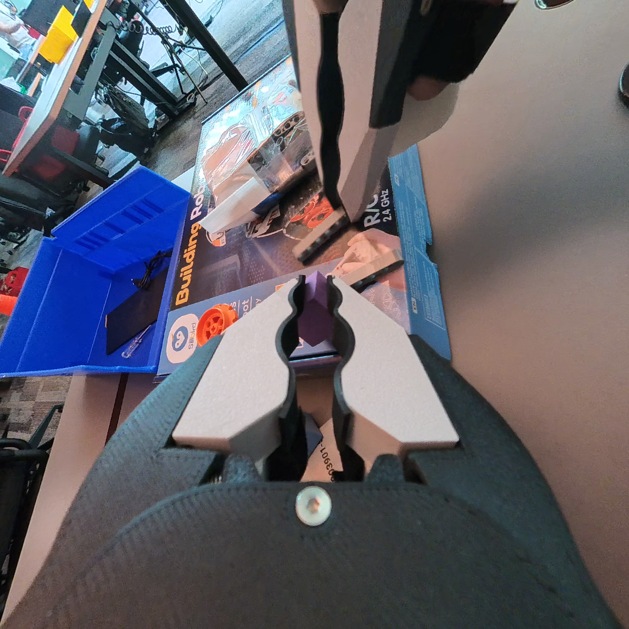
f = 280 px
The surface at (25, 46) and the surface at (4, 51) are 2641 mm apart.
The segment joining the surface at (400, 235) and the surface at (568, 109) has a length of 154 mm.
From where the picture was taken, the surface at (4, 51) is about 4826 mm away.
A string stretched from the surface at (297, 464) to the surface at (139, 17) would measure 3852 mm.
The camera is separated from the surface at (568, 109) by 186 mm.
